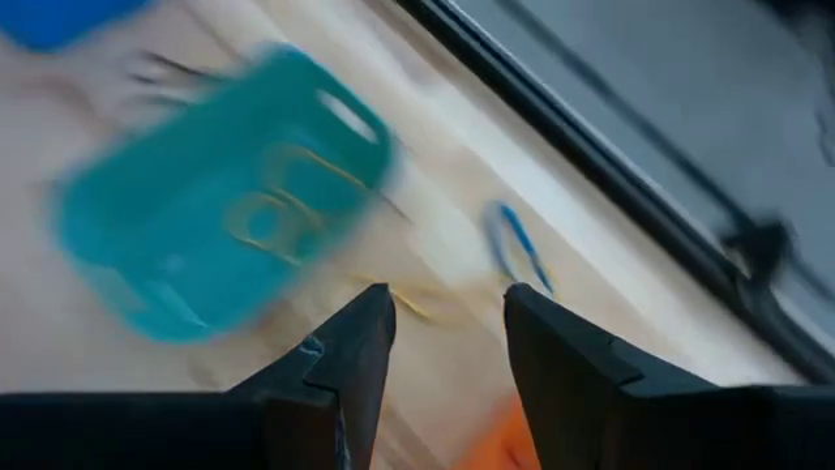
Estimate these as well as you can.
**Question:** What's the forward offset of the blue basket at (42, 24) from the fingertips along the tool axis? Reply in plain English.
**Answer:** The approach-axis offset between the TCP and the blue basket at (42, 24) is 0.187m.

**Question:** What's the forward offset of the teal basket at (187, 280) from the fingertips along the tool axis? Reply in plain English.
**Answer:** The approach-axis offset between the TCP and the teal basket at (187, 280) is 0.118m.

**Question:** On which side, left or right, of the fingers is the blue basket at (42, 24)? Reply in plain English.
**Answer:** In the photo, the blue basket at (42, 24) is found to the left of the gripper.

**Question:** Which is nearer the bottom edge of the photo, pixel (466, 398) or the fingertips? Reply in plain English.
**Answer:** Pixel (466, 398) is closer to the bottom edge than the fingertips.

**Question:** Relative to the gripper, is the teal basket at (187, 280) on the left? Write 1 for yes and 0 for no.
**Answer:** 1

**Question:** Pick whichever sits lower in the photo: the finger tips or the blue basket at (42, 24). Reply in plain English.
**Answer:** In the photo, the finger tips appear lower than the blue basket at (42, 24).

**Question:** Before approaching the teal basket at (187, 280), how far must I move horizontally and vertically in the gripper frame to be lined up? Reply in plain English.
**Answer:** The alignment correction needed for the teal basket at (187, 280) in the end effector's frame is 0.140m left and 0.053m down.

